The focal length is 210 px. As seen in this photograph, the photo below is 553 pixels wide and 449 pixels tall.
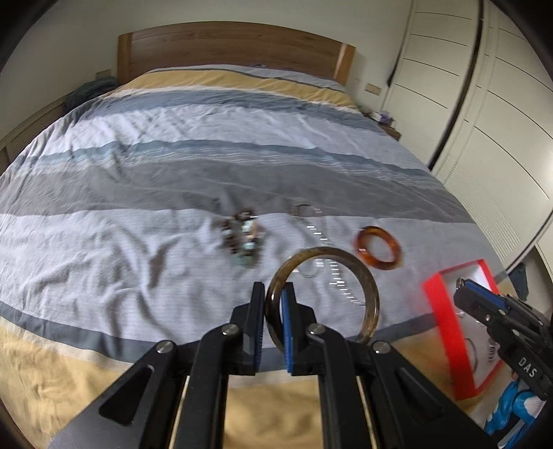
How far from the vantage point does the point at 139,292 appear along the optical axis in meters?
0.180

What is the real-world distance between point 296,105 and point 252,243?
2.711ft

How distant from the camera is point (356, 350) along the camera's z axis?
68mm

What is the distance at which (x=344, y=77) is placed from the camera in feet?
4.301

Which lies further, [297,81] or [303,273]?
[297,81]

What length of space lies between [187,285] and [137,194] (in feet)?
0.593

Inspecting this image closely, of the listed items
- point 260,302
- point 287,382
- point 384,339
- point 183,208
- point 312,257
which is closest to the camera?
point 260,302

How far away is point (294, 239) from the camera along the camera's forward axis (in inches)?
10.82

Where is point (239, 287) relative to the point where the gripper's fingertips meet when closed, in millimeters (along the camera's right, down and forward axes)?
(-36, 23, 85)

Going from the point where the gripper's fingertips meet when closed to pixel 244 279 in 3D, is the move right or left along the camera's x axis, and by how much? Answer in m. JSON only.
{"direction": "left", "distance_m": 0.031}

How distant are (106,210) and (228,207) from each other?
7.50 inches

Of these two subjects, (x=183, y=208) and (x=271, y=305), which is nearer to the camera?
(x=271, y=305)

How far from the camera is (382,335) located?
7.82 inches

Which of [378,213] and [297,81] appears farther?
[297,81]

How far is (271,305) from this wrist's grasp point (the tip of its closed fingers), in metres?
0.023

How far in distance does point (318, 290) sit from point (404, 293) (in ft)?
0.415

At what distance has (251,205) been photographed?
0.302 meters

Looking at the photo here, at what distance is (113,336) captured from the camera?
0.141 m

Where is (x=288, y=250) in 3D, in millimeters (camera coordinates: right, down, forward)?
(18, 23, 262)

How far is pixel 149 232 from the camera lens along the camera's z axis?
9.22 inches

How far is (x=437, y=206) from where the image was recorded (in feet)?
1.426

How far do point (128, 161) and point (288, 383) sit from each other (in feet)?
1.488

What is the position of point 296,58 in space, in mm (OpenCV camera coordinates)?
(168, -1301, 1184)

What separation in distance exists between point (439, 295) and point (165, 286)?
34.5 cm

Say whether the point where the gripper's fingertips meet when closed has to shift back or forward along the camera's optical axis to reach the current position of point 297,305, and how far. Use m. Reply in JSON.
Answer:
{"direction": "back", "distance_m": 0.033}

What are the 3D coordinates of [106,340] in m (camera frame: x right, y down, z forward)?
(-0.160, 0.103, 0.136)

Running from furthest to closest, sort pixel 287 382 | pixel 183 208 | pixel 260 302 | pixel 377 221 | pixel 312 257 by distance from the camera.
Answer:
pixel 377 221 > pixel 183 208 > pixel 287 382 > pixel 312 257 > pixel 260 302
